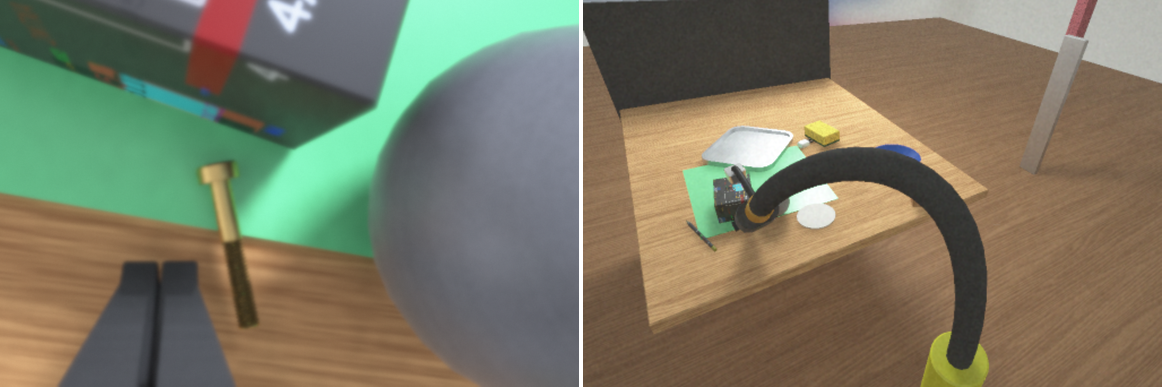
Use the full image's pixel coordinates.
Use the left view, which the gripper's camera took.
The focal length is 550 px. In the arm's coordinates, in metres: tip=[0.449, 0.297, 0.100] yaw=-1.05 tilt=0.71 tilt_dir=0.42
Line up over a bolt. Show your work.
Bolt: at (231, 238)
Spot straight below the gripper: (161, 277)
Error right in the picture: about 0.015 m
Error up in the picture: about 0.009 m
Picture right, in the arm's axes = (cos(yaw), sin(yaw)) = (cos(-1.05), sin(-1.05)) = (0.498, -0.867)
Picture up, in the arm's axes = (-sin(yaw), cos(yaw)) = (0.867, 0.498)
Move = error right * picture right + error up * picture up = 0.015 * (0.498, -0.867) + 0.009 * (0.867, 0.498) = (0.015, -0.009) m
New position = tip + move = (0.449, 0.297) + (0.015, -0.009) = (0.464, 0.288) m
Length of the move = sqrt(0.015^2 + (-0.009)^2) = 0.017 m
Lined up already (within 0.02 m)? 0.017 < 0.02, so yes
